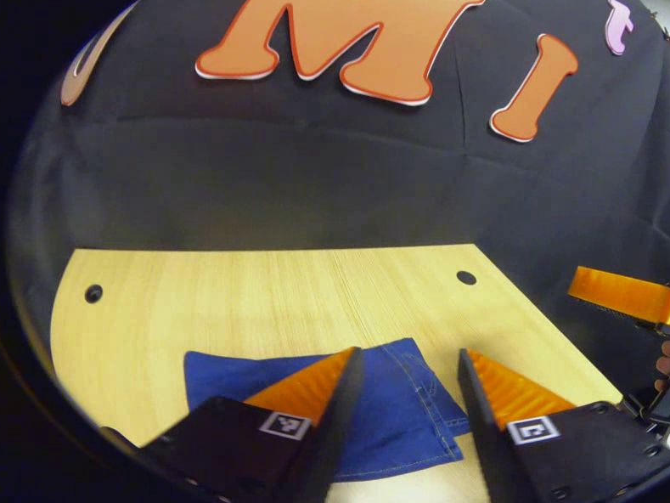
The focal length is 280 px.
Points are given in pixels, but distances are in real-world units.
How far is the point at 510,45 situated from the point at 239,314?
754 millimetres

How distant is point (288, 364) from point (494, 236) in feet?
2.324

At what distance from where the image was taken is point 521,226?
0.671 meters

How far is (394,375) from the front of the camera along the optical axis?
0.385 m

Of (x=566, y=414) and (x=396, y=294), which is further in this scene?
(x=396, y=294)

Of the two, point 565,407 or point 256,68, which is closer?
point 565,407

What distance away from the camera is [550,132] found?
42.5 centimetres

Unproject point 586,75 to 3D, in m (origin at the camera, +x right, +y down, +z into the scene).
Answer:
(0.521, -0.465, 0.280)

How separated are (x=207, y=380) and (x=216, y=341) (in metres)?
0.098

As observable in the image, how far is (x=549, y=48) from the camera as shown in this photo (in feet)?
0.837

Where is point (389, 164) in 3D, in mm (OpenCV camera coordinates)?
(97, -187, 483)

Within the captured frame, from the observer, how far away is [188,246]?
570mm

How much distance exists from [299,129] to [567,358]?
2.500 ft

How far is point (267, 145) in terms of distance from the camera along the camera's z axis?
41.0 cm

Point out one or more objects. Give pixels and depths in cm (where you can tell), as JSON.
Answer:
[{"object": "wooden table", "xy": [254, 299], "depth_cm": 52.1}, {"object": "folded jeans", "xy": [390, 409]}]

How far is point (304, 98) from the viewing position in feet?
1.153

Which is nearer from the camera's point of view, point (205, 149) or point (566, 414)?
point (566, 414)

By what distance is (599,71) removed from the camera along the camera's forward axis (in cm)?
25.9
